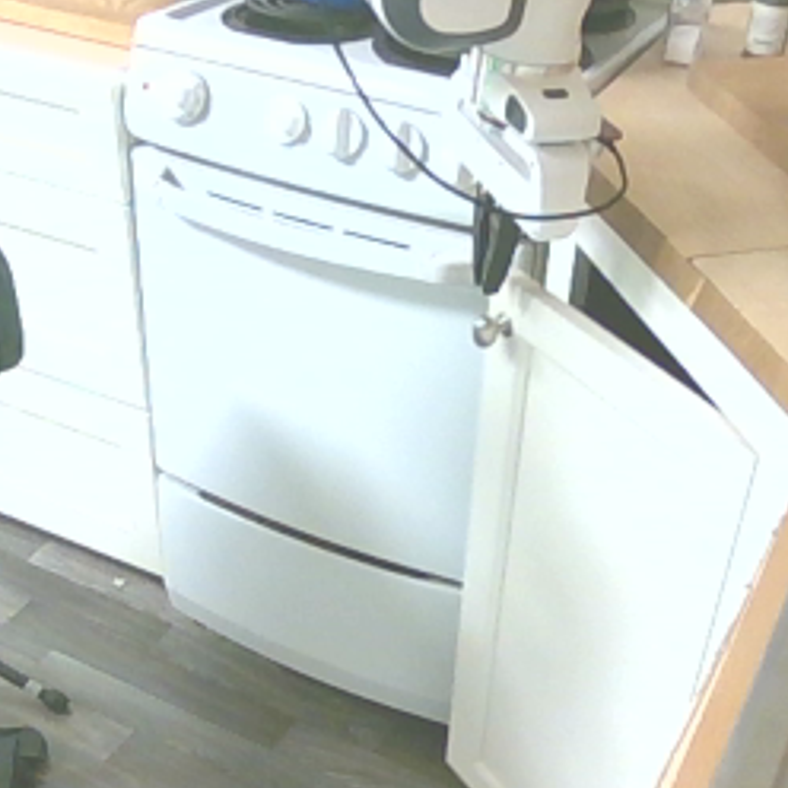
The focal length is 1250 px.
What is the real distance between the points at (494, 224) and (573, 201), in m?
0.108
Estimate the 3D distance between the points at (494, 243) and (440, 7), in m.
0.238
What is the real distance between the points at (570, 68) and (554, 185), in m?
0.096
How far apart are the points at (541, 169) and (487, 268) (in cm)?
15.7
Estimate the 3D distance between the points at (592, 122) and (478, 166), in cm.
13.8
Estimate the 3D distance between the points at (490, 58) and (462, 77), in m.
0.107
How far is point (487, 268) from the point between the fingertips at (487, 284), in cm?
2.8
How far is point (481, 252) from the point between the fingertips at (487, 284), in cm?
3.5
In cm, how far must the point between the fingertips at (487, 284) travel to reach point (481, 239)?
4.5
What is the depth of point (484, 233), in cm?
111.0
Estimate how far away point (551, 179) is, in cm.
98.0
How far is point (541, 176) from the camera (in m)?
0.977
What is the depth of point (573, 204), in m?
0.999
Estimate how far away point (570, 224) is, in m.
1.008
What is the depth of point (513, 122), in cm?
98.4
